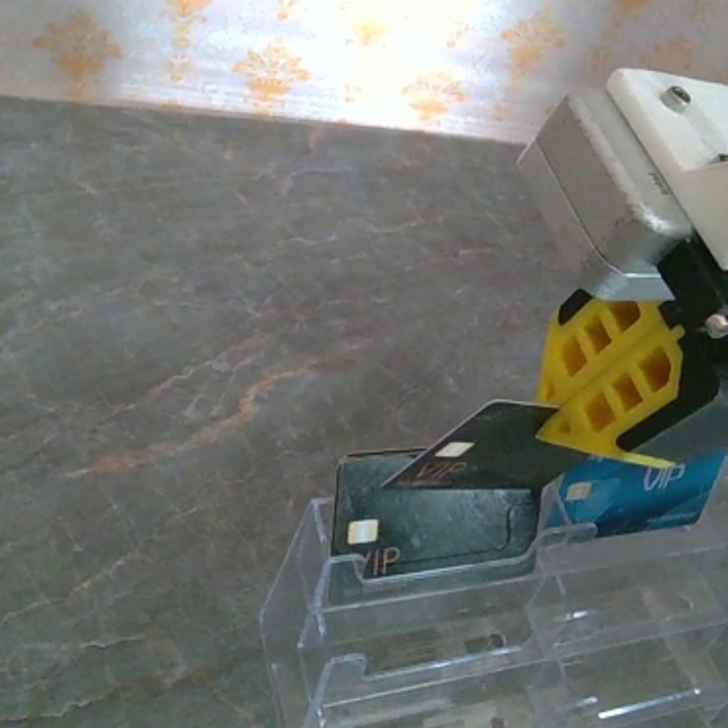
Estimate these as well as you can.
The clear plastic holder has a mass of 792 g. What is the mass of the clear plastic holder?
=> 792 g
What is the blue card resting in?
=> The blue card is in a clear plastic holder.
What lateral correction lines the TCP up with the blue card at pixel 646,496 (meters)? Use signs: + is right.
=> 0.12
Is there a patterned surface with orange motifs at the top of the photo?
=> Yes, there is
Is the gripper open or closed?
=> Closed on a card
